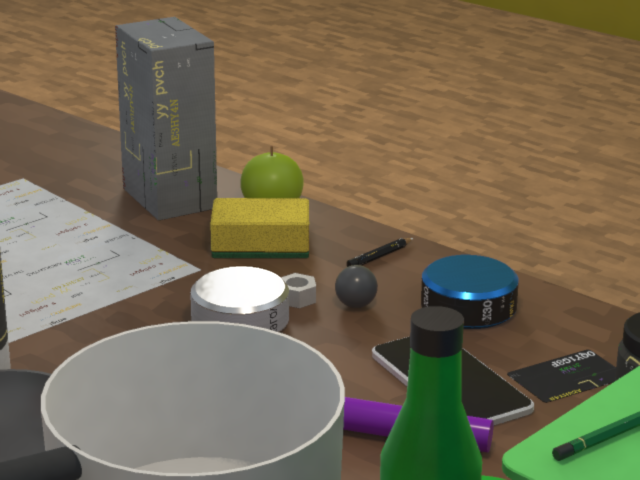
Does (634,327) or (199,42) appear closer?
(634,327)

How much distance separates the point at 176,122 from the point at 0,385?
1.329 feet

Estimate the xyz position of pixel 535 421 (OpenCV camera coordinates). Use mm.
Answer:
(168, 142, 1234)

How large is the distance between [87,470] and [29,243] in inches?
22.83

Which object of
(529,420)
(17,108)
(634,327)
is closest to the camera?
(634,327)

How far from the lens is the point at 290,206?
151.6 cm

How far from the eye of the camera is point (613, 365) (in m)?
1.315

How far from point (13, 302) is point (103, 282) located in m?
0.086

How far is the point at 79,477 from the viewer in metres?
0.984

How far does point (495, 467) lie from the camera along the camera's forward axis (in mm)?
1174

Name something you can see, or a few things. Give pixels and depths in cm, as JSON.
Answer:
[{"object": "can", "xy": [241, 298], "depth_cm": 134.4}, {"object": "card", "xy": [565, 375], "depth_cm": 129.8}]

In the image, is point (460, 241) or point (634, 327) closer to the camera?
point (634, 327)

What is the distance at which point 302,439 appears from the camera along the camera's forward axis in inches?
44.61

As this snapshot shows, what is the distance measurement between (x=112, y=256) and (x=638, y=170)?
6.796 feet

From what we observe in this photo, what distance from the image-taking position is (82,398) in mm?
1104

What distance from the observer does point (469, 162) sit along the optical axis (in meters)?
3.403

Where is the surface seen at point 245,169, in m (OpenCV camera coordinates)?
(-0.074, -0.070, 1.577)

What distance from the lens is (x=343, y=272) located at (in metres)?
1.393
